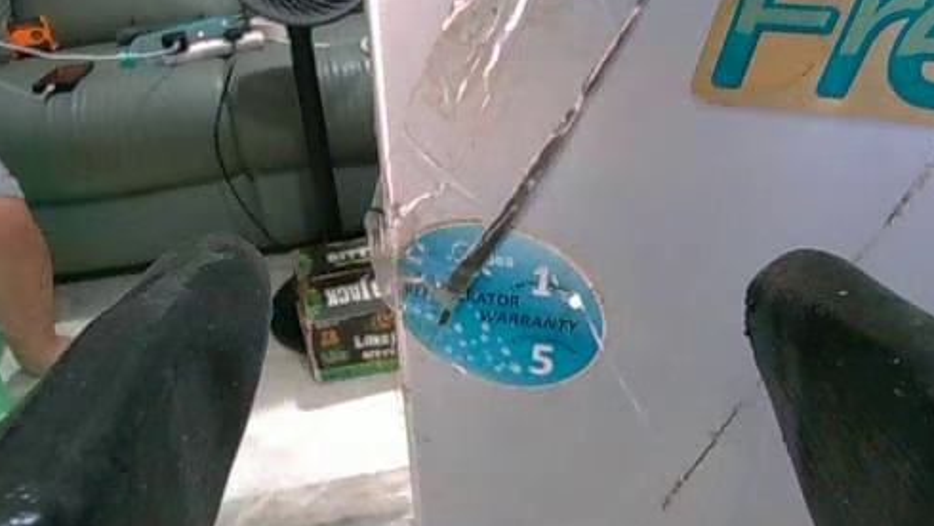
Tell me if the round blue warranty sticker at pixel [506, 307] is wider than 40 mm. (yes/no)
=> yes
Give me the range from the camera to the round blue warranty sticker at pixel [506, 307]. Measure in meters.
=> I'd say 0.283 m.
